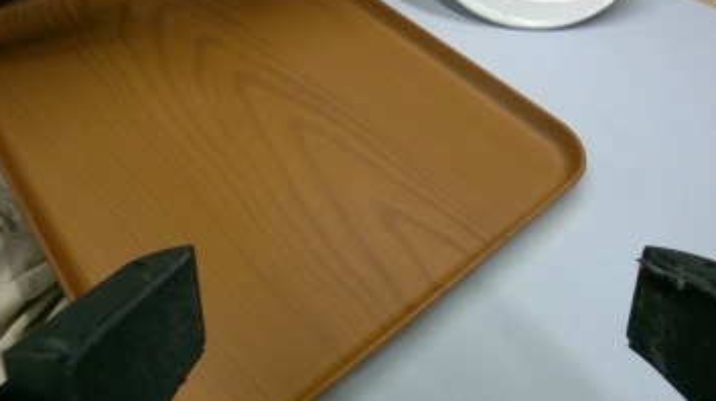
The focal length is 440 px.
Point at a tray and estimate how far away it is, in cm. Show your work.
Position in the image: (272, 163)
Endpoints: (53, 268), (447, 46)
Size in pixels = √((447 − 53)² + (268 − 46)²) = 452 px
Actual size ≈ 26.7 cm
Depth = focal length × actual size ÷ size in pixels = 440 × 26.7 ÷ 452 = 26.0 cm
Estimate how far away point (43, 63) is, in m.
0.295
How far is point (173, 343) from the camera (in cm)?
7.9
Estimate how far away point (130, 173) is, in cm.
24.4
